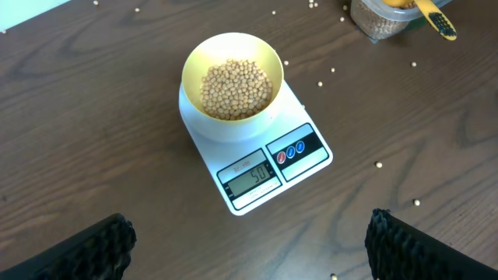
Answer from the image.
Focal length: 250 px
Question: To line the hand up with the pale-yellow bowl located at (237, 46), how far left or right, and how far up or down? Use a full sentence.
Answer: Pointing the fingers straight at the pale-yellow bowl calls for a shift of 17 mm left and 38 mm up.

Question: how far away is the white scale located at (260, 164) from the camera in this shot
Use a full sentence.
Answer: The camera sees the white scale at a depth of 327 mm.

Question: The white scale, left or right of the fingertips, and how much? Use a full sentence.
Answer: Measured left/right from the fingertips, the white scale sits 12 mm right.

